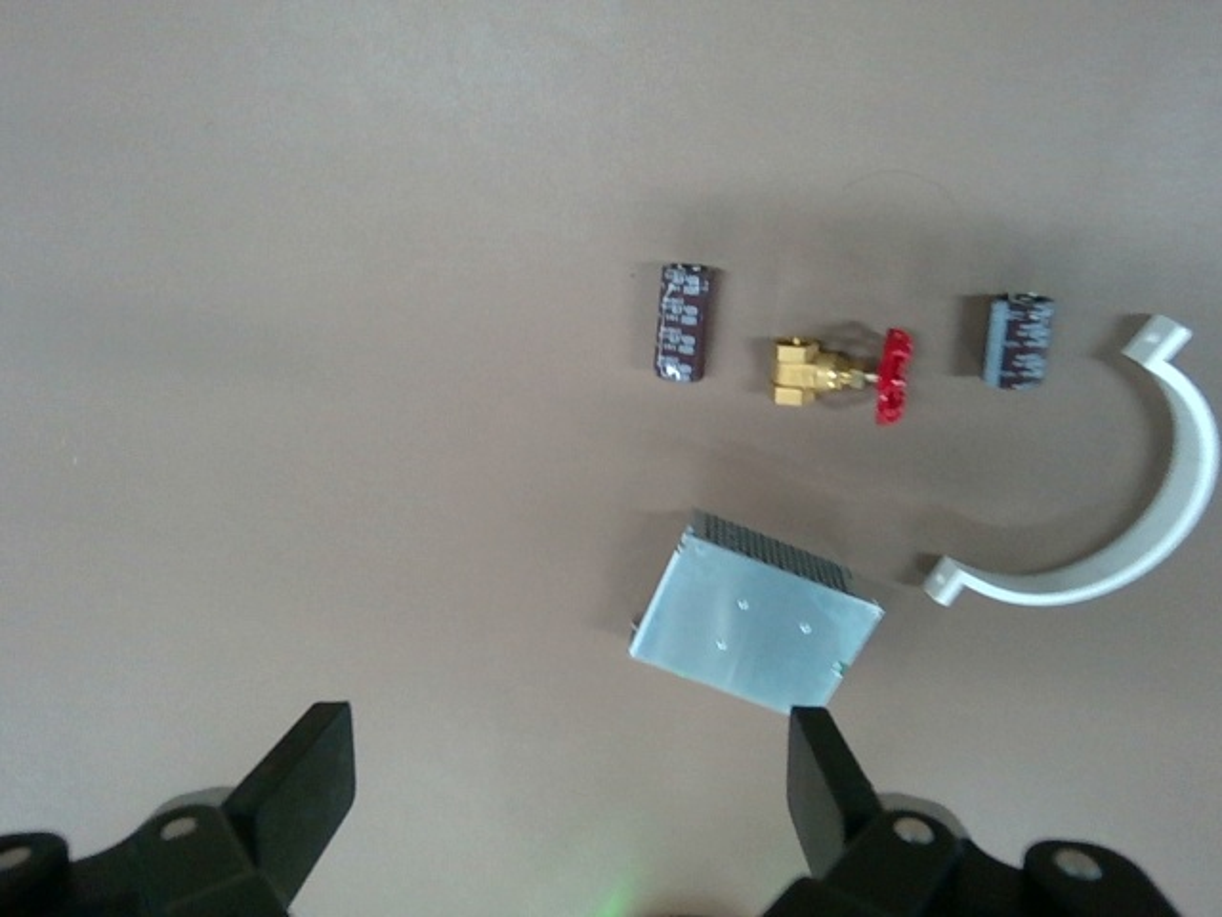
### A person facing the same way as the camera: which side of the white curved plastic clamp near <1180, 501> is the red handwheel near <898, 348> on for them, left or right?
Left.

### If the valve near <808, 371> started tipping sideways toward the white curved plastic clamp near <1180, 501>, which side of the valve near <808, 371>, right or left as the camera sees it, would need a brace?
Right.

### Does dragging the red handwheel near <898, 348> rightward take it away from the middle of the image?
Yes.

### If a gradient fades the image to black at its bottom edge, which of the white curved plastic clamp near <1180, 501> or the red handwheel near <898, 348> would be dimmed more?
The white curved plastic clamp.

